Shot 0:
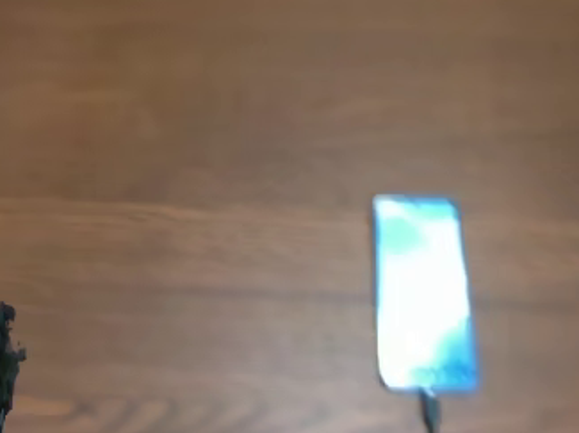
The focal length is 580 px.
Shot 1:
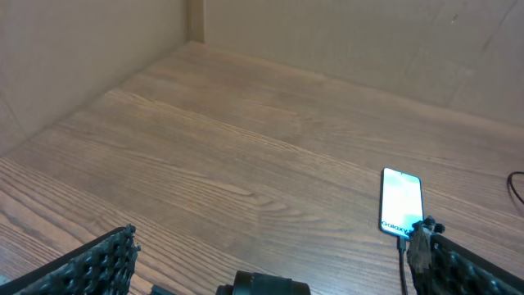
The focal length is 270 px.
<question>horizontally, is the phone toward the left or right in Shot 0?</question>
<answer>Right</answer>
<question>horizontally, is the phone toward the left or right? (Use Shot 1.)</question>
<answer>Right</answer>
